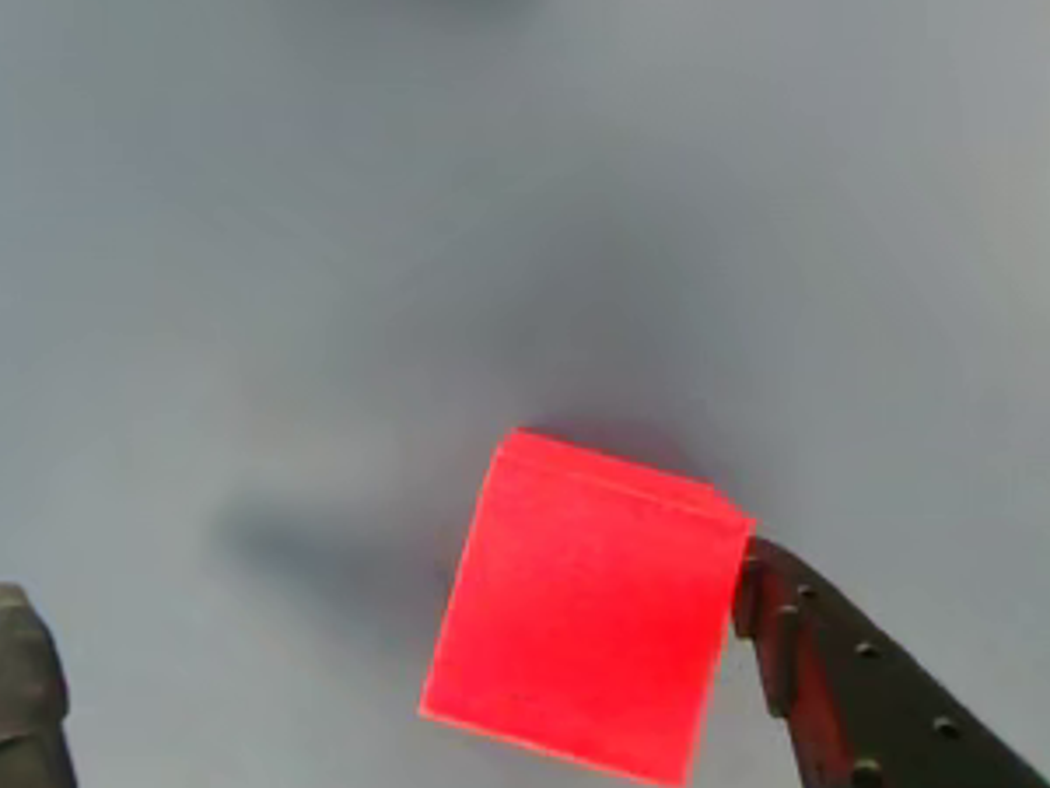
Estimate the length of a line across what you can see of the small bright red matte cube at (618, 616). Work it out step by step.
Physical size ~ 3.6 cm
Edges: (461, 570), (720, 646)
Apparent size = sqrt((720 - 461)**2 + (646 - 570)**2) = 270 px
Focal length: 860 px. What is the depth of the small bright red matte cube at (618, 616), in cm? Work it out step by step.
Distance from the camera = focal length * physical size / apparent size = 860 * 3.6 / 270 = 11.5 cm
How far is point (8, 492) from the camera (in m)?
0.148
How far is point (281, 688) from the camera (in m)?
0.150
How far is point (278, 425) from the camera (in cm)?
15.0
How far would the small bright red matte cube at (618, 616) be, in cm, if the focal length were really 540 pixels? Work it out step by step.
Distance from the camera = focal length * physical size / apparent size = 540 * 3.6 / 270 = 7.2 cm
